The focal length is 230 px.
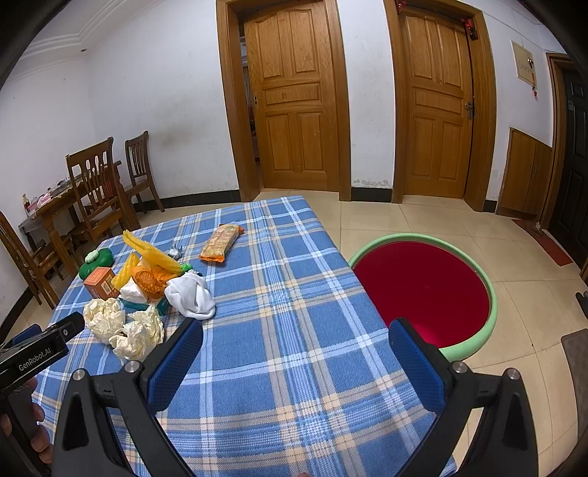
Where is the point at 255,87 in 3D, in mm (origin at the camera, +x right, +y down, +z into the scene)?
(-366, -1573, 1663)

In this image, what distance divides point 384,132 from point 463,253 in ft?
5.04

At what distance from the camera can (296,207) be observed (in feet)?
1.52

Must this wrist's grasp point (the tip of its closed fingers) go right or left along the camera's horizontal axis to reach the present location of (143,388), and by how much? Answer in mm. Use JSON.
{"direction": "left", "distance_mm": 54}

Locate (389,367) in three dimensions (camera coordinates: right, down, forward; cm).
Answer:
(8.4, 10.0, 16.9)

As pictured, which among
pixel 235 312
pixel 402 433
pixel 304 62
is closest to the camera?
pixel 402 433

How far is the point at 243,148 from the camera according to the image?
70.24 inches

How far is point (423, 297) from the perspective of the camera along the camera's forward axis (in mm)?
409

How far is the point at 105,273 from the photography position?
0.26 m

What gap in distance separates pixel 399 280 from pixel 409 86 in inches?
73.42

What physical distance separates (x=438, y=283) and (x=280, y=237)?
31.3 cm

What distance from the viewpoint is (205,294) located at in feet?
0.79

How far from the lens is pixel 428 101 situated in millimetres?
1368

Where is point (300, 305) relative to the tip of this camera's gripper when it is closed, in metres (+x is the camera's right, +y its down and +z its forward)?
(0.005, 0.019, 0.117)

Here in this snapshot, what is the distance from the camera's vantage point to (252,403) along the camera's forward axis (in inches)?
6.15

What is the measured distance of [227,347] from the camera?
0.21 metres

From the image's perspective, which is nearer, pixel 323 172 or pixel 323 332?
pixel 323 332

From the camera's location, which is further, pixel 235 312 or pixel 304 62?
pixel 304 62

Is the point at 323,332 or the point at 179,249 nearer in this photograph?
the point at 323,332

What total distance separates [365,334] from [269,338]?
95 millimetres

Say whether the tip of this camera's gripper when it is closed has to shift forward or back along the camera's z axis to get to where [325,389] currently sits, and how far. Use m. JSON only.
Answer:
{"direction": "forward", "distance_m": 0.033}

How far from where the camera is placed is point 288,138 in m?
1.90

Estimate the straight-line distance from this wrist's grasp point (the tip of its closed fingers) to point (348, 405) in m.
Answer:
0.10

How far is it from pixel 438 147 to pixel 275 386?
7.397ft

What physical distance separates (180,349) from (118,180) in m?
1.84

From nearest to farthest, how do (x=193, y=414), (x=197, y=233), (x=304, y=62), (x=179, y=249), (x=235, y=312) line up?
(x=193, y=414), (x=235, y=312), (x=179, y=249), (x=197, y=233), (x=304, y=62)

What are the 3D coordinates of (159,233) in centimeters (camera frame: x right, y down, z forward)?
(-30.5, -4.9, 44.3)
